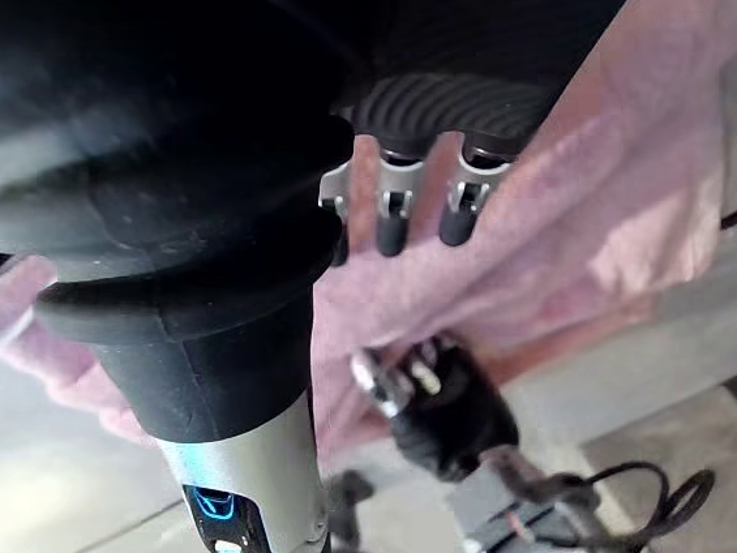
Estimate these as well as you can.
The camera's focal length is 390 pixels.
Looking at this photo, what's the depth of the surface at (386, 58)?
About 0.073m from the camera.
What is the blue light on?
The blue light is on the silver cuff below the black ribbed sleeve.
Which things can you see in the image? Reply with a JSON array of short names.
["pink cloth", "black and silver robot hand", "second robot gripper", "black cable", "black ribbed sleeve", "silver cuff with a blue light"]
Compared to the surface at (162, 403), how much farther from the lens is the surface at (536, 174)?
Roughly 0.167m.
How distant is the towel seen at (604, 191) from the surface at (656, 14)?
0.094m or so.
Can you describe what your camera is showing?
A close view past a black and silver robot arm shows a pink cloth spread out behind its fingers, with another robotic gripper and a black cable below.
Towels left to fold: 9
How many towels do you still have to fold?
There are 9 towels left to fold.
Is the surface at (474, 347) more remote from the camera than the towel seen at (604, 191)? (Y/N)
Y.
